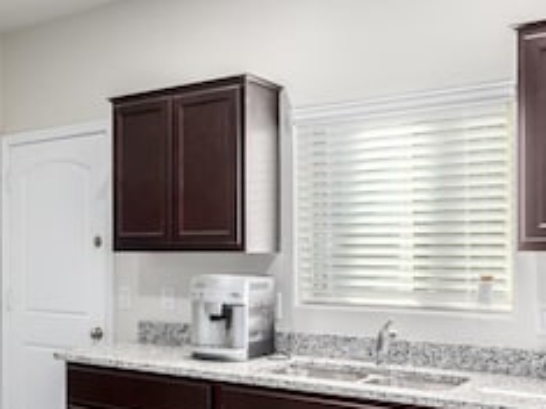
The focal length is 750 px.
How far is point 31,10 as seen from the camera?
4.40 m

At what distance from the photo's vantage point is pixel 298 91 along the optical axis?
12.2ft

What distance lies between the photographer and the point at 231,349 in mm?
3400

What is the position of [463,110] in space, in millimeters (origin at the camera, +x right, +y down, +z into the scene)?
(762, -380, 3337)

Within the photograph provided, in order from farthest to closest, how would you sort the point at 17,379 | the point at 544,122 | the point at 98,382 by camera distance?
the point at 17,379
the point at 98,382
the point at 544,122

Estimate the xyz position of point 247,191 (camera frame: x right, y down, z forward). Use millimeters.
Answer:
(-131, -53, 3454)

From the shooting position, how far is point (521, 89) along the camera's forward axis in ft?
9.37

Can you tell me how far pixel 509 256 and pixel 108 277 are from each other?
2182 mm

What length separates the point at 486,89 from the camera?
3.27 m

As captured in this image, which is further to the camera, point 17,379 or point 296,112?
point 17,379

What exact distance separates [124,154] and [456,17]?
1.64m

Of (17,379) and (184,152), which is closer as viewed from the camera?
(184,152)

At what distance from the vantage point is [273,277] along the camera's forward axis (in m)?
3.69

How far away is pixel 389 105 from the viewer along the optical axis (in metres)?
3.48

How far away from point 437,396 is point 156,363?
1231mm

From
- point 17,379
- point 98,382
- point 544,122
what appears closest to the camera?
point 544,122

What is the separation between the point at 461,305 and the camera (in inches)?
130

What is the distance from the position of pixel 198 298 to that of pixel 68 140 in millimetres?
1585

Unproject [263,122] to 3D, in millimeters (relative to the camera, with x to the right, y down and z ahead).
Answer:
(-62, -380, 3605)

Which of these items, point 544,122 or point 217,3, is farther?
point 217,3

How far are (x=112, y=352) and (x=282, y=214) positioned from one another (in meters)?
1.07

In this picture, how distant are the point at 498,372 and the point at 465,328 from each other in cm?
21

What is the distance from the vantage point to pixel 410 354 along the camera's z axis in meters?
3.35
